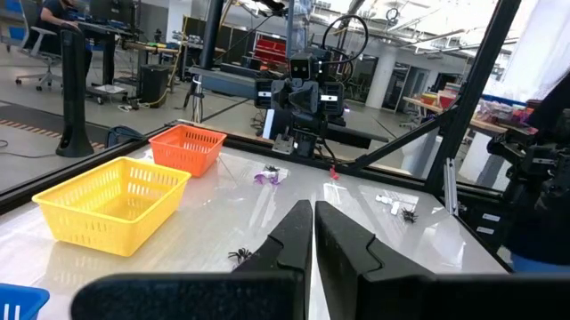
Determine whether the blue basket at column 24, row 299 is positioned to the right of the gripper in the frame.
no
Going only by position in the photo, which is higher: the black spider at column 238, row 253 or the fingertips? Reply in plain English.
The fingertips are higher in the photo.
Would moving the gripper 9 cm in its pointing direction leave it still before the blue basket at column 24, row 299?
no
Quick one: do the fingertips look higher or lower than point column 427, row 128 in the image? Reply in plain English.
The fingertips are lower in the image.
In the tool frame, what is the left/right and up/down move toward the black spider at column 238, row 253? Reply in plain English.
Move the gripper 7.4 cm left and 17.9 cm down.
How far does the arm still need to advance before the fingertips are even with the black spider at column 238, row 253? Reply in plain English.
That'd be 20.9 cm.
